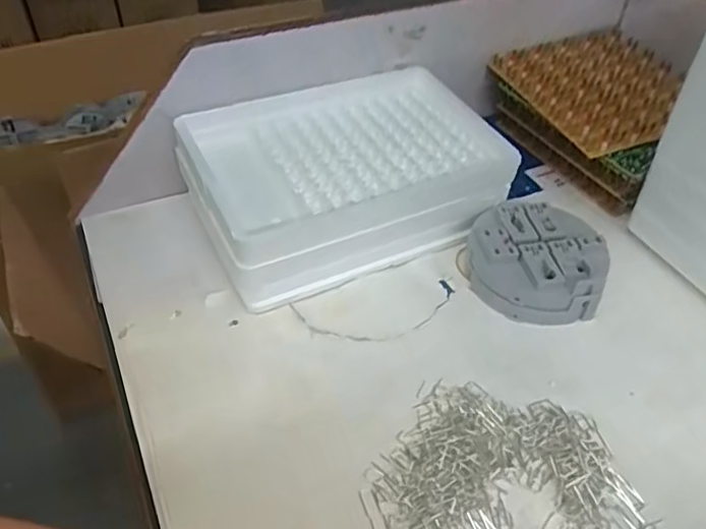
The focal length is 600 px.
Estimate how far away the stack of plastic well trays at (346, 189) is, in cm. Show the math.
Edge pixels: (217, 254), (517, 149)
Actual size ≈ 26.8 cm
Apparent size = √((517 - 217)² + (254 - 149)²) = 318 px
Distance = focal length · actual size / apparent size = 600 · 26.8 / 318 = 50.6 cm
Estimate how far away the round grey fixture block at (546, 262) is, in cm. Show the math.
Edge pixels: (466, 262), (610, 262)
Actual size ≈ 11.2 cm
Apparent size = 610 - 466 = 144 px
Distance = focal length · actual size / apparent size = 600 · 11.2 / 144 = 46.7 cm
